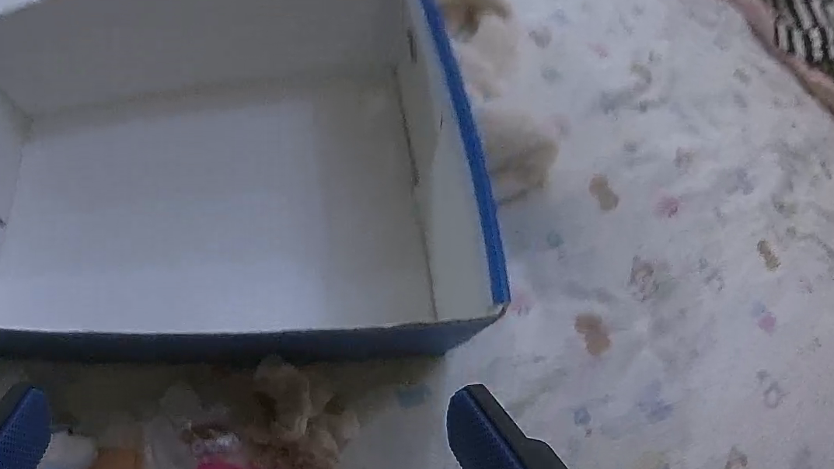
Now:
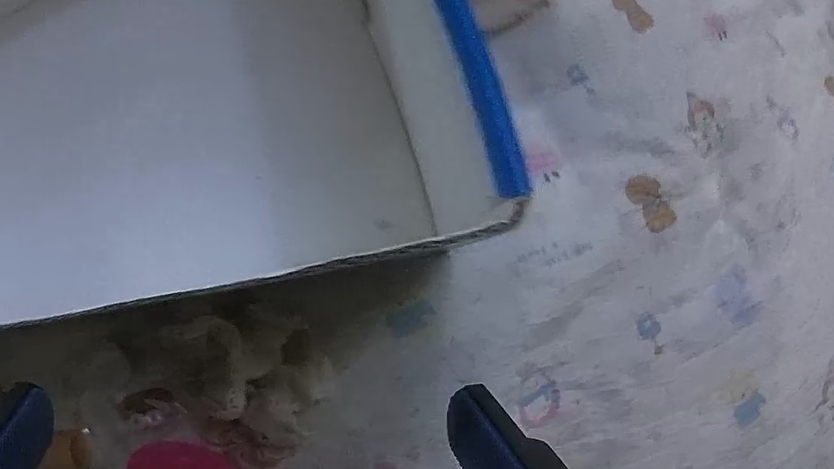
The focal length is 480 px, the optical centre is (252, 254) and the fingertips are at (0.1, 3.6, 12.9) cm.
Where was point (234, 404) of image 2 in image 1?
[299, 425]
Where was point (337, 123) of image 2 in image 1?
[379, 251]
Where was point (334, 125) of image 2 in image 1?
[377, 252]
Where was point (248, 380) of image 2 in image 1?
[307, 414]
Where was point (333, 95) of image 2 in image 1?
[379, 231]
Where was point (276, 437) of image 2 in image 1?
[320, 458]
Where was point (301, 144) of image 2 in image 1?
[351, 261]
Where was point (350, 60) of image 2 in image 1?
[396, 208]
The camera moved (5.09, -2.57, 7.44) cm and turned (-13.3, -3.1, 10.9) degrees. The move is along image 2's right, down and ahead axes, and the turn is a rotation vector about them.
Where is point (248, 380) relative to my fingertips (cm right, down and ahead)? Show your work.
In image 1: (307, 414)
Lens distortion: small
With the camera's turn undone = (307, 414) rotated by (13.3, 3.1, -10.9) degrees = (348, 284)
Parallax in x = 348 - 248 = 100 px
Pixels from centre = 348 - 252 = 96 px
Depth = (focal length * move right - pixels from centre * move ahead) / parallax = (480 * 5.09 - 96 * 7.44) / 100 = (2443.2 - 714.24) / 100 = 1728.96 / 100 = 17.3 cm
Right of the camera: about -0.2 cm
Down from the camera: about 4.7 cm
Offset = (right, down, depth) - fingertips = (-0.2, 4.7, 17.3) - (0.1, 3.6, 12.9) = (-0.3, 1.1, 4.4) cm
Is that point where the fingertips would close? no
